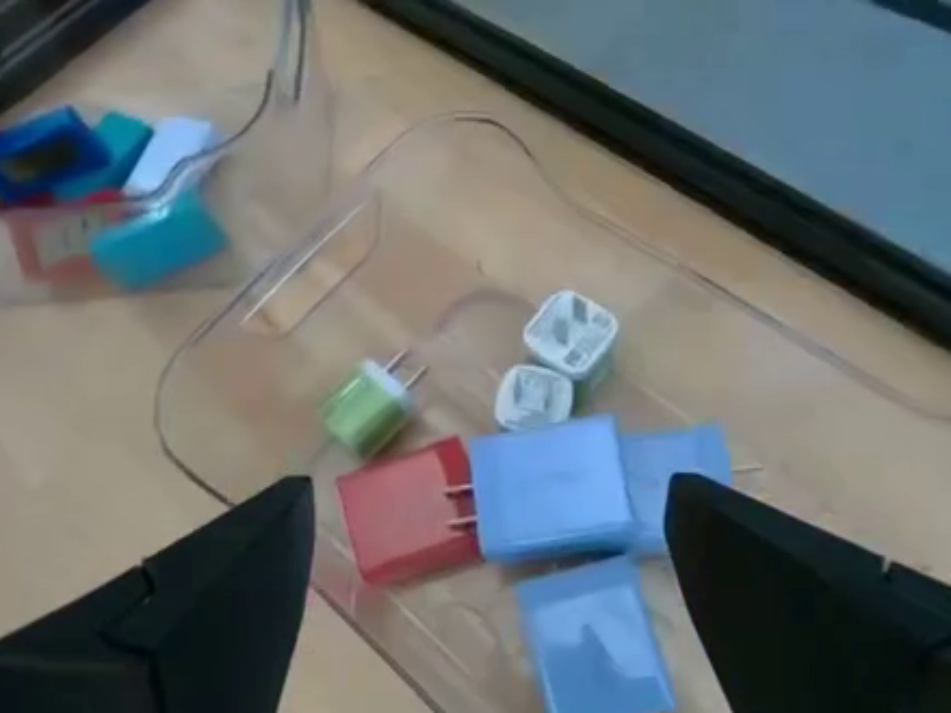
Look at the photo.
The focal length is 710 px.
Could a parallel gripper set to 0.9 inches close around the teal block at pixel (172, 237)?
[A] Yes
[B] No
B
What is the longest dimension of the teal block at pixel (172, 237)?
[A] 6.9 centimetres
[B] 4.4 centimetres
A
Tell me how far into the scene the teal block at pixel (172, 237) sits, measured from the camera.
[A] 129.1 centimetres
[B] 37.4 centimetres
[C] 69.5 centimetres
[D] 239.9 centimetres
B
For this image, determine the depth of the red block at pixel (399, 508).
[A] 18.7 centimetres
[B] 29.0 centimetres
B
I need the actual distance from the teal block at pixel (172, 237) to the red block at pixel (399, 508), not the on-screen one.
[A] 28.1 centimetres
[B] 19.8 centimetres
B
